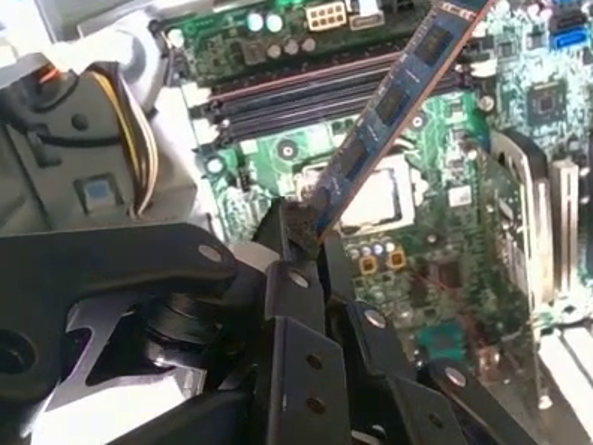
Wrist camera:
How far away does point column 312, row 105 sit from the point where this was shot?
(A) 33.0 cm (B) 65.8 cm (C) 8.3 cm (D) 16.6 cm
A
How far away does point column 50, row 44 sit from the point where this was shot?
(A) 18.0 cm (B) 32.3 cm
A
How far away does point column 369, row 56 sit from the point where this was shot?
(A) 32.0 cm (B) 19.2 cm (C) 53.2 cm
A
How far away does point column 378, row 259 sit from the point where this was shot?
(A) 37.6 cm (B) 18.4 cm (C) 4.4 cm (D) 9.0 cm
A
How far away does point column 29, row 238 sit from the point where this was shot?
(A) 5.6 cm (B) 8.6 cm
B
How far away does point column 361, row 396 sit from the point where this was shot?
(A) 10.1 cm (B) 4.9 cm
A
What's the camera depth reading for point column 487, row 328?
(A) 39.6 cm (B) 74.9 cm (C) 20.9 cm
A
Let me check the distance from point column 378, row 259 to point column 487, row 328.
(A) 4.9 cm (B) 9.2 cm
B
